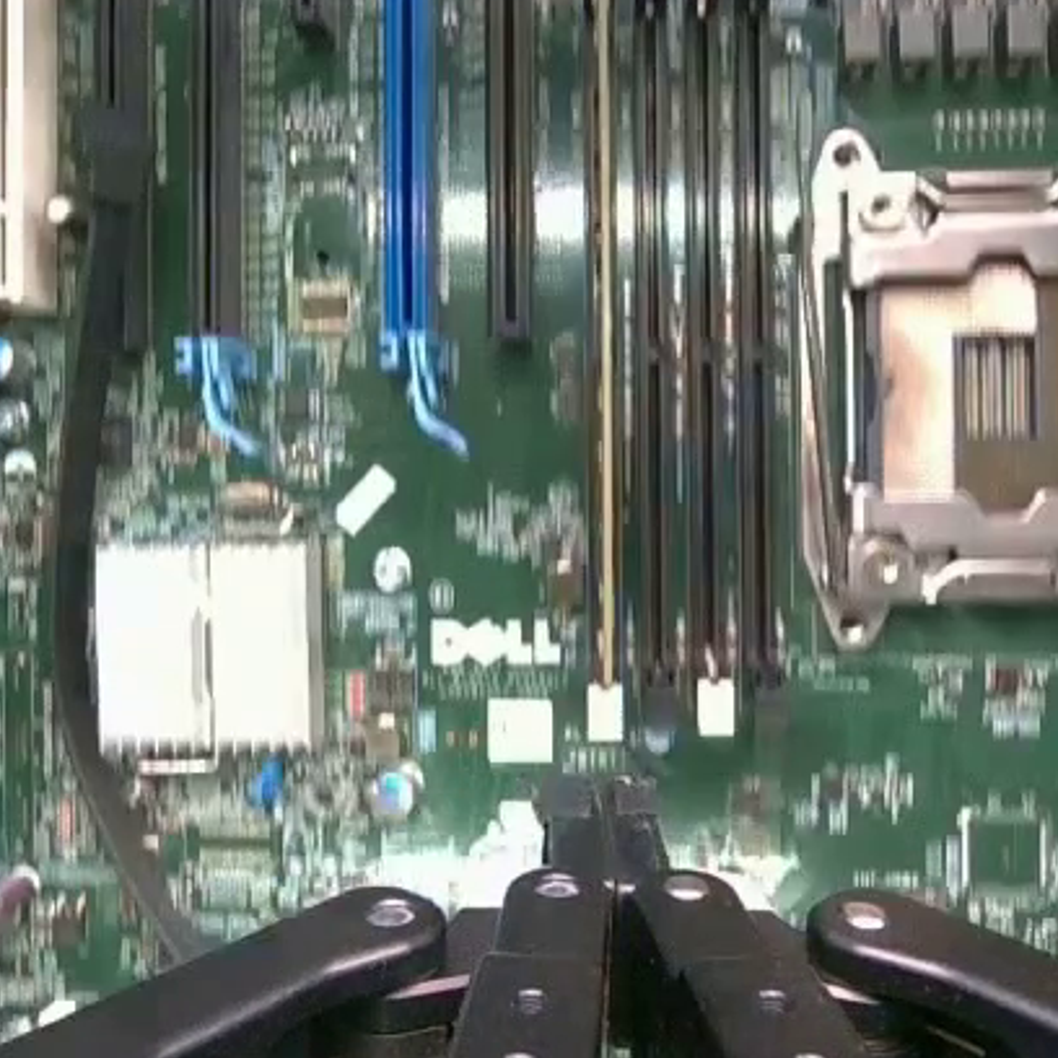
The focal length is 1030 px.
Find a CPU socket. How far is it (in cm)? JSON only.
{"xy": [994, 346], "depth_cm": 19.9}
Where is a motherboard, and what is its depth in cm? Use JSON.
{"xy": [672, 361], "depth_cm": 20.4}
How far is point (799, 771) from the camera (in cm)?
20.5
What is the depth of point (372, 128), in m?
0.212
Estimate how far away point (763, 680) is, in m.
0.193
